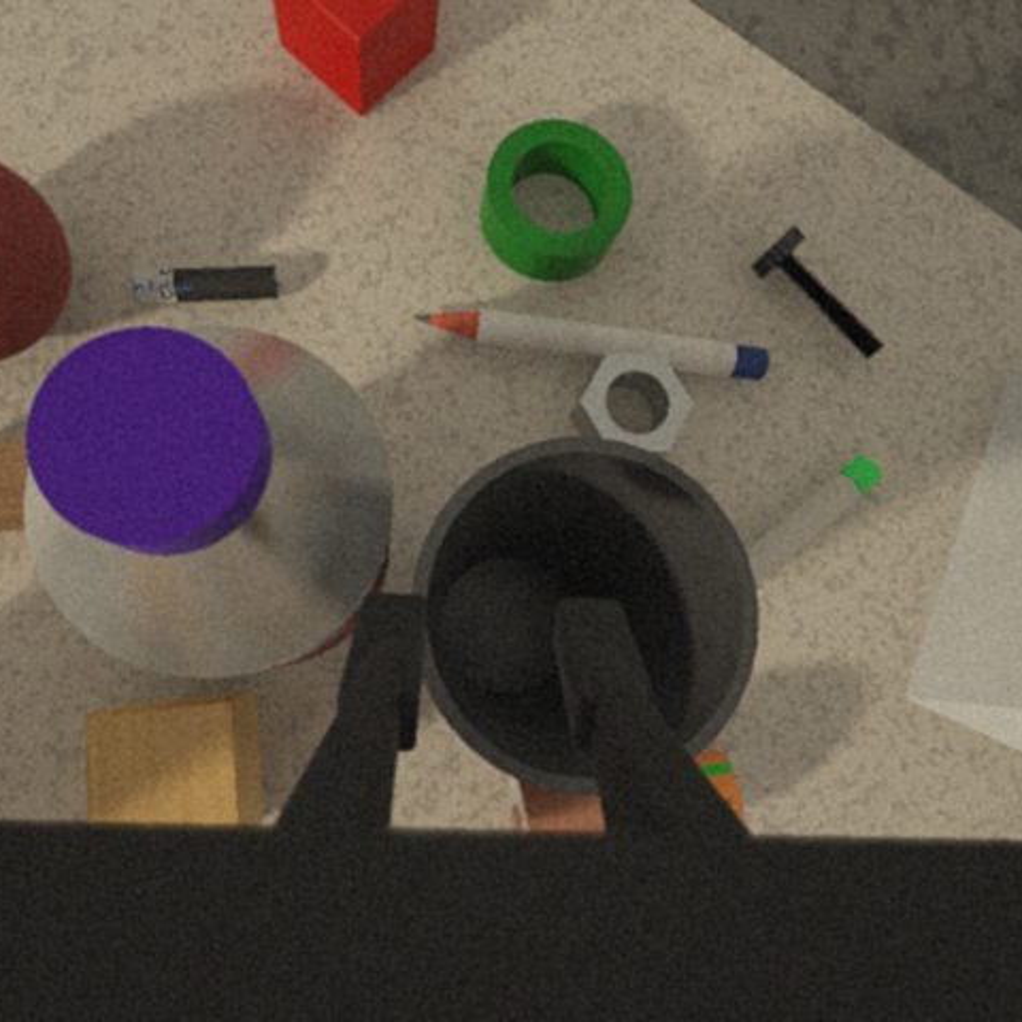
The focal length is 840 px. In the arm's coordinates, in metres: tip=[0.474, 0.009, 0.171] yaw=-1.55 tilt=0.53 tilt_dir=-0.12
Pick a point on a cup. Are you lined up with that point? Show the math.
Cup: at (580, 548)
Spot straight below the gripper: (440, 632)
Offset right in the image ≈ 0.035 m
Offset up in the image ≈ 0.023 m
Image right, in the arm's axes = (cos(yaw), sin(yaw)) = (cos(-1.55), sin(-1.55)) = (0.021, -1.000)
Image up, in the arm's axes = (-sin(yaw), cos(yaw)) = (1.000, 0.021)
Move = offset right × image right + offset up × image up = 0.035 × (0.021, -1.000) + 0.023 × (1.000, 0.021) = (0.024, -0.035) m
Goal = tip + move = (0.474, 0.009) + (0.024, -0.035) = (0.498, -0.026) m
Distance to move = √(0.024² + (-0.035)²) = 0.042 m
Lined up (within 0.02 m)? 0.042 ≥ 0.02, so no
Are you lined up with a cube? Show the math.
Cube: at (175, 761)
Spot straight below the gripper: (440, 632)
Offset right in the image ≈ -0.069 m
Offset up in the image ≈ -0.035 m
Image right, in the arm's axes = (cos(yaw), sin(yaw)) = (cos(-1.55), sin(-1.55)) = (0.021, -1.000)
Image up, in the arm's axes = (-sin(yaw), cos(yaw)) = (1.000, 0.021)
Move = offset right × image right + offset up × image up = -0.069 × (0.021, -1.000) + (-0.035) × (1.000, 0.021) = (-0.036, 0.068) m
Goal = tip + move = (0.474, 0.009) + (-0.036, 0.068) = (0.438, 0.077) m
Distance to move = √((-0.036)² + 0.068²) = 0.077 m
Lined up (within 0.02 m)? 0.077 ≥ 0.02, so no
